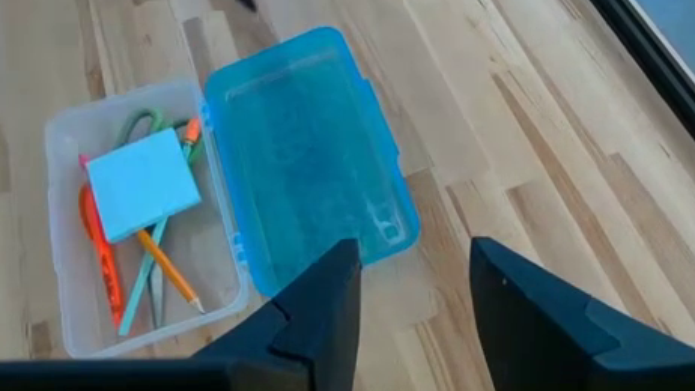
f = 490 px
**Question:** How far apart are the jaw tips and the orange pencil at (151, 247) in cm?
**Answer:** Close to 34.6 cm.

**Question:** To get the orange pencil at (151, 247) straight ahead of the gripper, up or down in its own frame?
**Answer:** Move the gripper down.

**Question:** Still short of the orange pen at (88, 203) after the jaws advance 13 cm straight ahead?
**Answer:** yep

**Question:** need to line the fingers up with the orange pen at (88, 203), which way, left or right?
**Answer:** Left, as far as I can tell.

